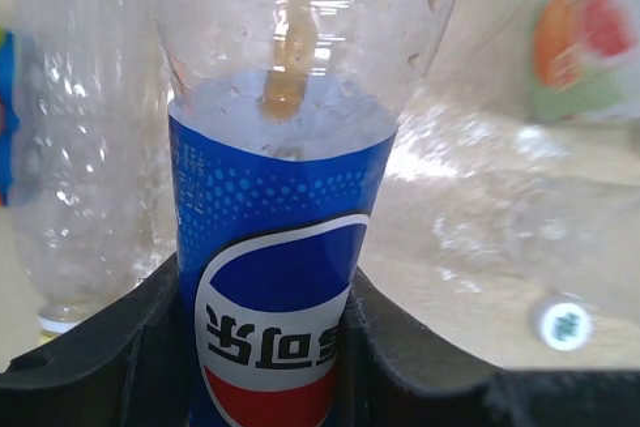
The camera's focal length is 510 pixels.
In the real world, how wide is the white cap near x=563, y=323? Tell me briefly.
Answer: In reality, the white cap near x=563, y=323 is 3.3 centimeters wide.
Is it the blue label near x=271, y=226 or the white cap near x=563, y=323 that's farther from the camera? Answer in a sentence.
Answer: Of the two, the blue label near x=271, y=226 and the white cap near x=563, y=323, the farther is the white cap.
